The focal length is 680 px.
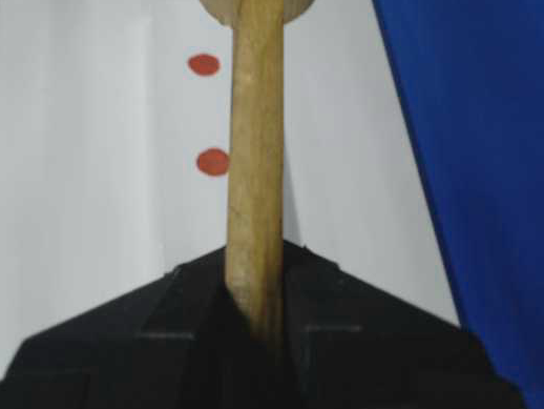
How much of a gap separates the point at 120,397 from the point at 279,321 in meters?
0.057

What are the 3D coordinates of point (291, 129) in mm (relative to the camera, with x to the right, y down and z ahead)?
(11, -43, 398)

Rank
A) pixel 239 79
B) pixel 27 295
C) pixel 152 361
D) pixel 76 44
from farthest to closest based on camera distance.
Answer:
1. pixel 76 44
2. pixel 27 295
3. pixel 239 79
4. pixel 152 361

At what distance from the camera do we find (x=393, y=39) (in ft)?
1.471

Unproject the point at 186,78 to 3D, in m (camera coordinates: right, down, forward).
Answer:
(-0.048, -0.071, 0.387)

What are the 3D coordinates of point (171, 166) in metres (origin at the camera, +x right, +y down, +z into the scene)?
(-0.052, -0.019, 0.352)

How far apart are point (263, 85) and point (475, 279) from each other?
260mm

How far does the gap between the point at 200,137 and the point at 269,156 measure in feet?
0.782

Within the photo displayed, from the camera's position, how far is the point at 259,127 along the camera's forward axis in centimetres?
13.1

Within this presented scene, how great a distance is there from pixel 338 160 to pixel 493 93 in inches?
4.46

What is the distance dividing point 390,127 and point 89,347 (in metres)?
0.341

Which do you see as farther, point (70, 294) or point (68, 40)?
point (68, 40)

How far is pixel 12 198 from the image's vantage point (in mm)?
356

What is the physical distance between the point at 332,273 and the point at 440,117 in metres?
0.321

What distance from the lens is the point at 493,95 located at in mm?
424

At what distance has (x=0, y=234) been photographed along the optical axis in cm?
34.5

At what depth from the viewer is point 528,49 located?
0.446m

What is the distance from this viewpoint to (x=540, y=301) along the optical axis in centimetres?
35.0

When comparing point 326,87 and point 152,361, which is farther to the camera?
point 326,87

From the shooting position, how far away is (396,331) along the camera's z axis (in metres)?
0.086

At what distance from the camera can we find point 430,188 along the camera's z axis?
0.396 m

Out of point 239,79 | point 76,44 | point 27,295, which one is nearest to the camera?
point 239,79

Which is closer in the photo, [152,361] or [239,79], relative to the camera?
[152,361]
